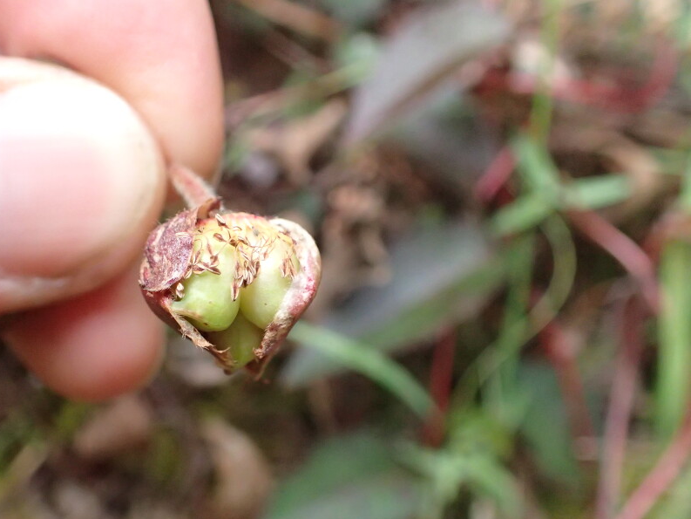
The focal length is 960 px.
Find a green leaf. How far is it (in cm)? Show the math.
Location: (412, 297)
Opposite edges: (285, 379), (492, 245)
Size in the image = sqrt((492 - 285)^2 + (379 - 245)^2) = 247 px
Physical size ≈ 3.2 cm
Distance from the camera = focal length * physical size / size in the image = 960 * 3.2 / 247 = 12.4 cm
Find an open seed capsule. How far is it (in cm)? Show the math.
Location: (229, 276)
Opposite edges: (166, 221), (287, 331)
Size in the image = sqrt((287 - 166)^2 + (331 - 221)^2) = 164 px
Physical size ≈ 1.3 cm
Distance from the camera = focal length * physical size / size in the image = 960 * 1.3 / 164 = 7.6 cm
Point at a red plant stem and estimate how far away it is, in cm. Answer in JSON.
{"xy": [614, 456], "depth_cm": 13.6}
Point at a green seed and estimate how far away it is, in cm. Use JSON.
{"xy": [210, 293], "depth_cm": 7.4}
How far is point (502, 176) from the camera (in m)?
0.133
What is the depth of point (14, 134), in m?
0.095
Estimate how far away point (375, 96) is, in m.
0.120
